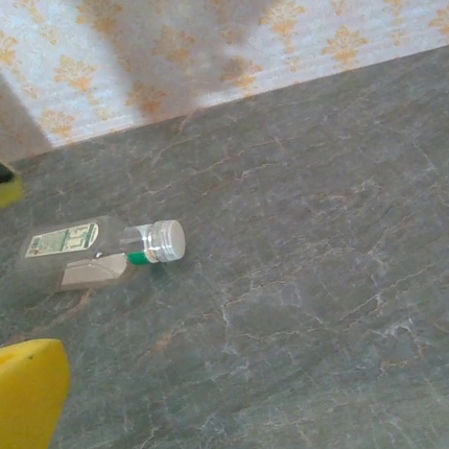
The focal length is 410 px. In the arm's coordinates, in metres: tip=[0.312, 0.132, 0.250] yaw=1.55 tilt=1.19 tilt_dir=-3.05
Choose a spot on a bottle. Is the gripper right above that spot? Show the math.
Bottle: at (98, 252)
Where the gripper would land: below the image
Gap right in the image ≈ -0.218 m
Gap up in the image ≈ 0.187 m
Image right, in the arm's axes = (cos(yaw), sin(yaw)) = (cos(1.55), sin(1.55)) = (0.021, 1.000)
Image up, in the arm's axes = (-sin(yaw), cos(yaw)) = (-1.000, 0.021)
Move = gap right × image right + gap up × image up = -0.218 × (0.021, 1.000) + 0.187 × (-1.000, 0.021) = (-0.192, -0.214) m
Target = tip + move = (0.312, 0.132) + (-0.192, -0.214) = (0.120, -0.082) m
Distance to move = √((-0.192)² + (-0.214)²) = 0.288 m
Lined up (within 0.02 m)? 0.288 ≥ 0.02, so no
